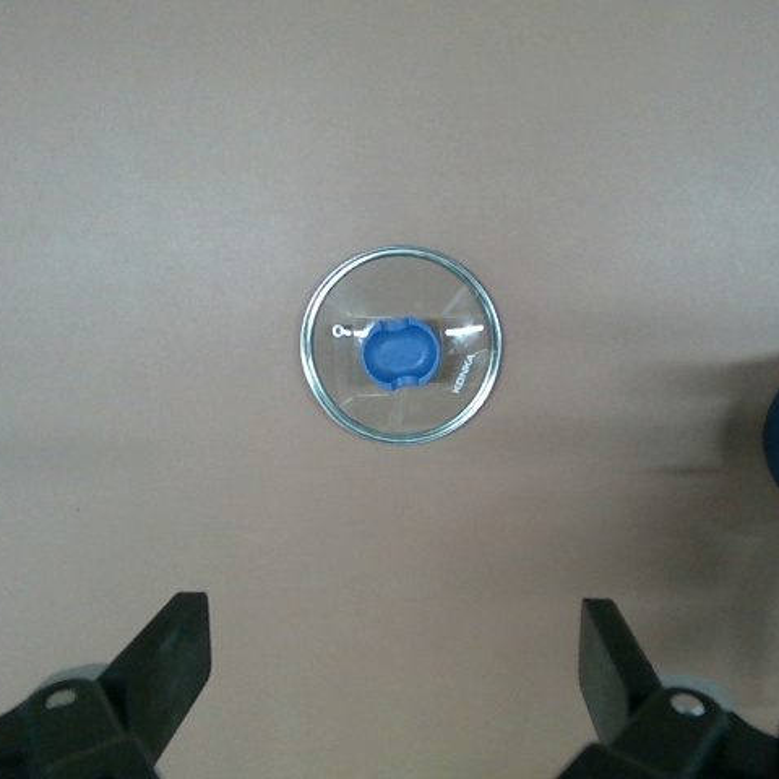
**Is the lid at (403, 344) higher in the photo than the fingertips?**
Yes

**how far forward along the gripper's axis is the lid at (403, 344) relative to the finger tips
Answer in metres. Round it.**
0.34

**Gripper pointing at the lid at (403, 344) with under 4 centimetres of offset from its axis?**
No

